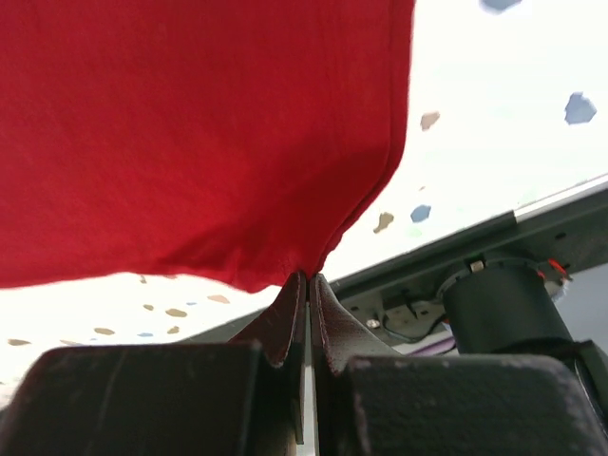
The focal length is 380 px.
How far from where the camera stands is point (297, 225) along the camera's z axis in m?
0.204

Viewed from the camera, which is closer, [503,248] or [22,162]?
[22,162]

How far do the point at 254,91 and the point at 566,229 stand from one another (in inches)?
8.03

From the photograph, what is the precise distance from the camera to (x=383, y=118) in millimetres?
164

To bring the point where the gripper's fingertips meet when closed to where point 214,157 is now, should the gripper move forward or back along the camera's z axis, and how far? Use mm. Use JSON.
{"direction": "forward", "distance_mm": 28}

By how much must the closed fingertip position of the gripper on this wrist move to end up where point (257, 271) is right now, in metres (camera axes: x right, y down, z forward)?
(-0.031, 0.004, 0.076)

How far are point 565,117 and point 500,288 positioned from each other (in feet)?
0.324

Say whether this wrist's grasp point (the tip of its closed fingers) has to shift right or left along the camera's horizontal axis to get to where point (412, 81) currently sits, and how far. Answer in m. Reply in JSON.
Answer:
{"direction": "right", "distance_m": 0.044}

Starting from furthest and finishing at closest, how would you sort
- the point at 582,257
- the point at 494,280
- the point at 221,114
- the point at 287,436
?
the point at 582,257 > the point at 494,280 > the point at 221,114 > the point at 287,436

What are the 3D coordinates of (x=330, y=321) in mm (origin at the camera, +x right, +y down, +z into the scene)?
(5, 22, 92)

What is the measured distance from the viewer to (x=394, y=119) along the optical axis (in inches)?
6.52

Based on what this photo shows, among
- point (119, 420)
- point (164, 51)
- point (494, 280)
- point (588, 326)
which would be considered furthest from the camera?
point (588, 326)

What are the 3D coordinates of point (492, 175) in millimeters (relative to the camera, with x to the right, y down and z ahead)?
(97, -32, 200)

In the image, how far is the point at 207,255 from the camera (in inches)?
8.94

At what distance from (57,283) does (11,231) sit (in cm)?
5.6

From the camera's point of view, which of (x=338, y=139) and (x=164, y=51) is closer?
(x=164, y=51)

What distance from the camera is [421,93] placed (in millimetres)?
161

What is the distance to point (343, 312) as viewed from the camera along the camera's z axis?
0.100 meters

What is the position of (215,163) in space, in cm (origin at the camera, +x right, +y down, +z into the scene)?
(-4.7, -3.4, 18.0)

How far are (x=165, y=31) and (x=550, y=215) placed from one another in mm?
224

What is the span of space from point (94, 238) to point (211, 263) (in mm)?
68

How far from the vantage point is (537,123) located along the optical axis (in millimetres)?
176

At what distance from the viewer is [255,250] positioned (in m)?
0.219

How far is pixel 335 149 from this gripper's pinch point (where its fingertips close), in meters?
0.065

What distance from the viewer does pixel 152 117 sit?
15.9 centimetres

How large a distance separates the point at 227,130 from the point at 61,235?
0.407ft

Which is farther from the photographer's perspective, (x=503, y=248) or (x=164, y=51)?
(x=503, y=248)
